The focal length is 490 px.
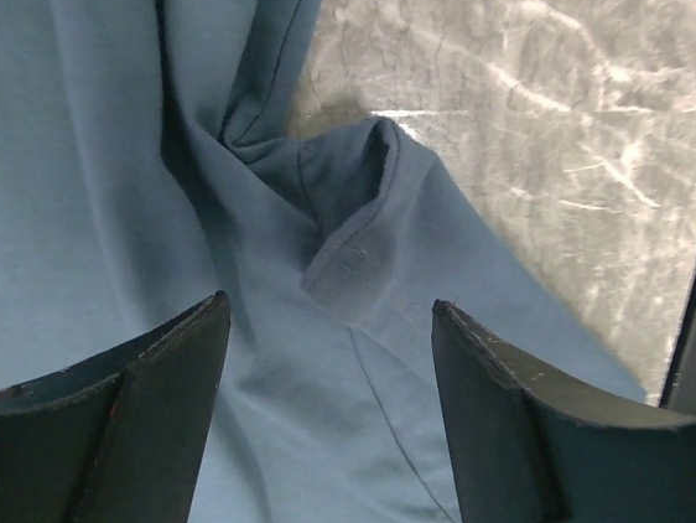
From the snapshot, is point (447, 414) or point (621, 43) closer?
point (447, 414)

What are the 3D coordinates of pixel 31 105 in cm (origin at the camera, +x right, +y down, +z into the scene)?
(-10.5, -5.1, 15.8)

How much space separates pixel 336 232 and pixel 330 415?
10.1 centimetres

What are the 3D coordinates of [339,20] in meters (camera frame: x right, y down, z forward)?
(-0.003, -0.083, 0.164)

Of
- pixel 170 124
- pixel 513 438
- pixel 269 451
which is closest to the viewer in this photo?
pixel 513 438

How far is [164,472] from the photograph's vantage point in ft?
0.333

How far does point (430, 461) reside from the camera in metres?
0.246

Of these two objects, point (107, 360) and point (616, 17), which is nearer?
point (107, 360)

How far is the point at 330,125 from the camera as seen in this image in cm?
17.7

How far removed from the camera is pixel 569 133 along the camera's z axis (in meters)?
0.194

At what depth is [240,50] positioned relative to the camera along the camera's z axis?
149 mm

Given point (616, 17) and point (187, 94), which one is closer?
point (187, 94)

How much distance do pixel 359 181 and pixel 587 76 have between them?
0.328ft

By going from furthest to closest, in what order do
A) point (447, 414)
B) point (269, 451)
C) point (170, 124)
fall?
1. point (269, 451)
2. point (170, 124)
3. point (447, 414)

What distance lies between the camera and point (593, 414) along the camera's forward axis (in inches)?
2.64

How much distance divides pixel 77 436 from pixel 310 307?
13.5cm

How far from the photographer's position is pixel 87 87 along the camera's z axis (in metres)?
0.137

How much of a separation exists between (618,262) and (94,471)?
0.727 ft

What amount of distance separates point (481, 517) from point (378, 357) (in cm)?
12.2

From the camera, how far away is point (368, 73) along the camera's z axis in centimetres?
17.2

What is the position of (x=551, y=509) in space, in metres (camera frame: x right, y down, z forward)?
(0.027, 0.033, 0.065)

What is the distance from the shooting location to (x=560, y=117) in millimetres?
191

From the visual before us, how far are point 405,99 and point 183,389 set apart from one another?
0.126 metres
